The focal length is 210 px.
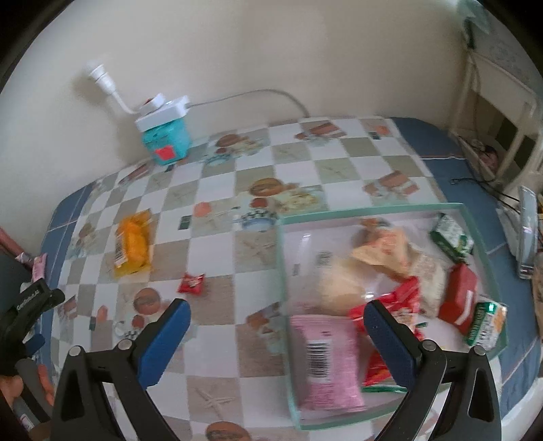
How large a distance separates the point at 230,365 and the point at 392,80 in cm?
60.9

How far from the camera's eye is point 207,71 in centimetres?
29.2

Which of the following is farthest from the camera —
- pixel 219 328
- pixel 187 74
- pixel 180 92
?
pixel 180 92

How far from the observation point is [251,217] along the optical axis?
0.936 ft

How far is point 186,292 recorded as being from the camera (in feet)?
0.785

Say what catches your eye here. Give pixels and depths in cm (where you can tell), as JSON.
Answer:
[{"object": "green-edged tray", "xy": [282, 258], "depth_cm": 22.2}, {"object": "pink packet", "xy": [326, 360], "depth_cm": 14.4}, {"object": "small red candy packet", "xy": [192, 283], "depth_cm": 22.9}, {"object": "phone", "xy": [528, 234]}]

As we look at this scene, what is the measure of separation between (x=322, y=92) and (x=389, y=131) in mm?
165

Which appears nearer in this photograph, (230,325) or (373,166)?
(230,325)

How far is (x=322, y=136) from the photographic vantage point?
14.38 inches

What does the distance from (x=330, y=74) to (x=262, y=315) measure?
45.7 centimetres

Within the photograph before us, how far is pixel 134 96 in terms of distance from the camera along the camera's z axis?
28.9cm

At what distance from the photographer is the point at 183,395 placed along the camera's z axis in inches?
6.80

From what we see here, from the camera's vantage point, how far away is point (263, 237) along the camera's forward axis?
26.7cm

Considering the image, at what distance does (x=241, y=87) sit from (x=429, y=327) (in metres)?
0.504

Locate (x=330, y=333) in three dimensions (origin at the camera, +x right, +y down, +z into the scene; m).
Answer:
(0.045, 0.077, 0.154)

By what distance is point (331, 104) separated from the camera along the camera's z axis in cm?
38.7

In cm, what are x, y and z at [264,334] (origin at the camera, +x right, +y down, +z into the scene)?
(-1.2, 10.2, 20.7)

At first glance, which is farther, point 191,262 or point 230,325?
point 191,262
